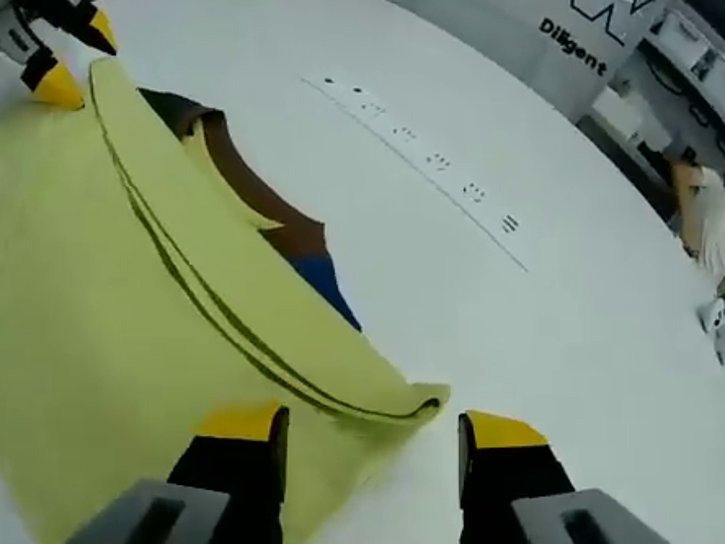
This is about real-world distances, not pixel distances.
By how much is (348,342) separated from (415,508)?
0.09 meters

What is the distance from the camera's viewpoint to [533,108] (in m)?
0.56

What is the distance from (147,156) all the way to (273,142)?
3.67 inches

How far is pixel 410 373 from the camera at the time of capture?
6.80 inches

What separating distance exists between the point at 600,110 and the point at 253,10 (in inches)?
66.72

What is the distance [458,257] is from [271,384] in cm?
15.3

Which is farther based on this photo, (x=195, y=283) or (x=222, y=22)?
(x=222, y=22)

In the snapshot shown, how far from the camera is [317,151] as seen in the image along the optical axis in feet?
0.81

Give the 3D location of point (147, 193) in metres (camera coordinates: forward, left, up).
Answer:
(0.167, 0.124, 0.044)

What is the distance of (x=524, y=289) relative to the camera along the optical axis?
241 mm

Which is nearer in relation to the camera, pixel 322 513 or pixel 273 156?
pixel 322 513

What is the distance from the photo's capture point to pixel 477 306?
0.21 m

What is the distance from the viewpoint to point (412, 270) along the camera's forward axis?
0.695ft

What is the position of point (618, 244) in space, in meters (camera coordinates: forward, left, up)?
(0.368, -0.342, 0.033)

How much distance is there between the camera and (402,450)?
14.8 centimetres

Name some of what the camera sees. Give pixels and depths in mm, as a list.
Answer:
- wide white tabletop [591,337]: 242 mm

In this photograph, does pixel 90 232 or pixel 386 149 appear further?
pixel 386 149

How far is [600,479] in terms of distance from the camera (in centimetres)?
16.8
